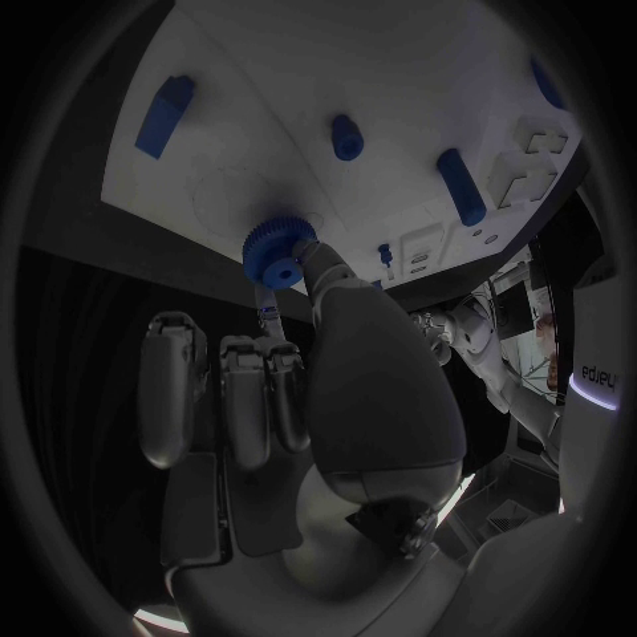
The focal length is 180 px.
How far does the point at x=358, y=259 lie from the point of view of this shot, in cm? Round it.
Somewhere near 22 cm.

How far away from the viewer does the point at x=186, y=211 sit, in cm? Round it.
That's 10 cm.

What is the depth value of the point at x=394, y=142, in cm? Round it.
Depth: 7 cm.

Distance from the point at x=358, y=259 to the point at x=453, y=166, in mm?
Around 153 mm, point to point.

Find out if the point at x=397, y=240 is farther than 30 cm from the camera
Nope.

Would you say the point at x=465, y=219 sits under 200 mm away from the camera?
Yep.

